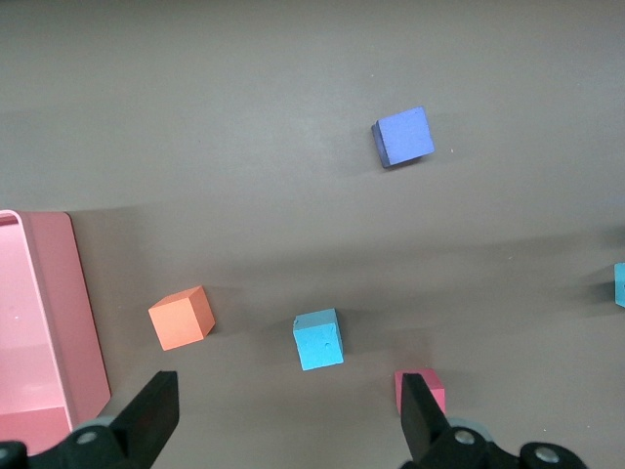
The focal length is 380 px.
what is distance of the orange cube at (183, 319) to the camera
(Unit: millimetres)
508
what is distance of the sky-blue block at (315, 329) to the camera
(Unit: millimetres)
504
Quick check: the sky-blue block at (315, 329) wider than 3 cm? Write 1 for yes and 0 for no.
1
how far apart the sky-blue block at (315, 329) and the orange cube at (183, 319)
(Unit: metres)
0.179
